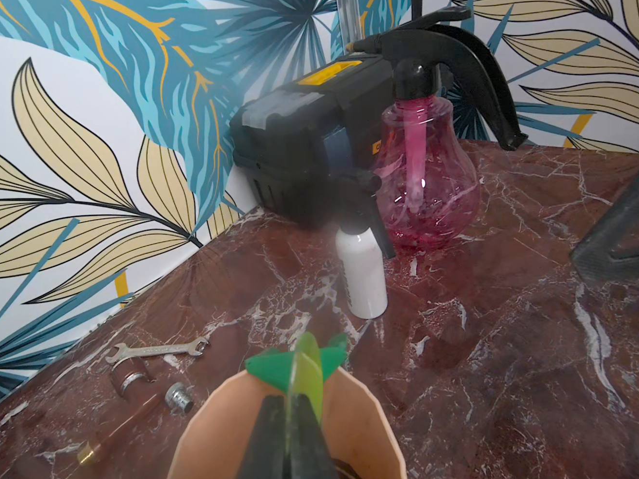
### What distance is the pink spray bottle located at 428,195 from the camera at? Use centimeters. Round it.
42 cm.

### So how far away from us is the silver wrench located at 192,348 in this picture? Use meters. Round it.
0.42 m.

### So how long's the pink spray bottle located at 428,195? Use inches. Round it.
9 in.

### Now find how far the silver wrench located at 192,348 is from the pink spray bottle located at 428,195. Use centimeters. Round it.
35 cm.

